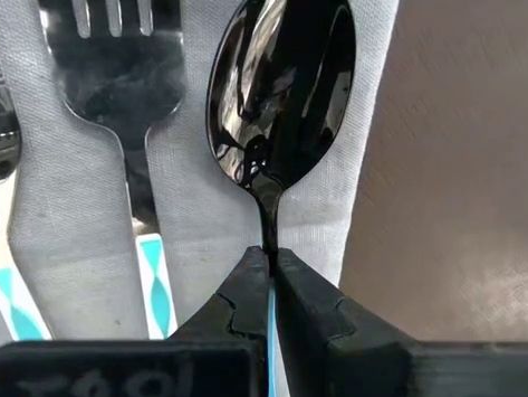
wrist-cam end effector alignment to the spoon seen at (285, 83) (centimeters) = right 0, up 5
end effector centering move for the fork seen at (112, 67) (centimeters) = left 4, up 6
